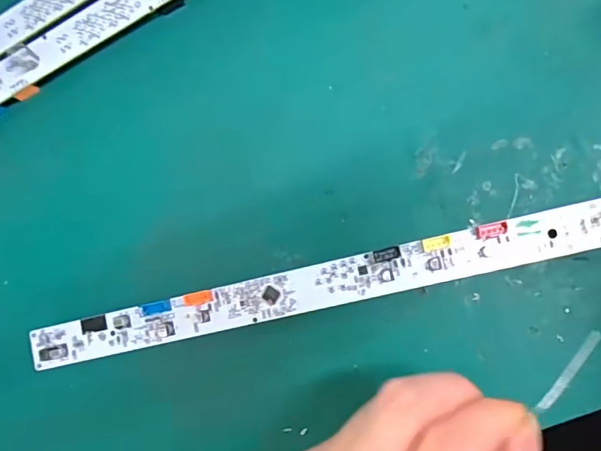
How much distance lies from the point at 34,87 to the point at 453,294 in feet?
0.811

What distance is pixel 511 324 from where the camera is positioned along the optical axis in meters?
0.232

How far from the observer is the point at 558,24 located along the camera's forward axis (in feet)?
0.767

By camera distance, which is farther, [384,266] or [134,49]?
[134,49]

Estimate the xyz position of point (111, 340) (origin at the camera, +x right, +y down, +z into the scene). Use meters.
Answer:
(-0.097, 0.059, 0.249)

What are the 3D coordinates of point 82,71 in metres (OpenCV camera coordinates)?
(-0.119, -0.084, 0.270)

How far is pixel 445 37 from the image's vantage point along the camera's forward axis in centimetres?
24.6

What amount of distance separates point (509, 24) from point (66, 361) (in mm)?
278

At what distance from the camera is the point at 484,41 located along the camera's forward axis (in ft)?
0.789

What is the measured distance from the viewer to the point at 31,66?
265 millimetres

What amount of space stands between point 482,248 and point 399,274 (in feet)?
0.130

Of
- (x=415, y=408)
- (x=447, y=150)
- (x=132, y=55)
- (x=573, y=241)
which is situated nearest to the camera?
(x=415, y=408)

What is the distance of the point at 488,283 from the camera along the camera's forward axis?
0.234 meters

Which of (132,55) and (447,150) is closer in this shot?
(447,150)

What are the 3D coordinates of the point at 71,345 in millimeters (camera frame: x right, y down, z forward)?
(-119, 63, 252)

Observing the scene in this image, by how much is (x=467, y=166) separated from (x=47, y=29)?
0.759 ft

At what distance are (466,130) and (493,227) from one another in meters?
0.051

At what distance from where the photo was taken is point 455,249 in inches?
8.96

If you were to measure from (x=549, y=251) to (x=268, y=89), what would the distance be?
0.162 metres

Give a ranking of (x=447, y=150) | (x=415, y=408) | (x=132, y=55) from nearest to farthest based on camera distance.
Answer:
1. (x=415, y=408)
2. (x=447, y=150)
3. (x=132, y=55)

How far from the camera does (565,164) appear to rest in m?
0.232

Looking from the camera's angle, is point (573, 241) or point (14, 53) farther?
point (14, 53)

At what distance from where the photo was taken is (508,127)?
23.7cm
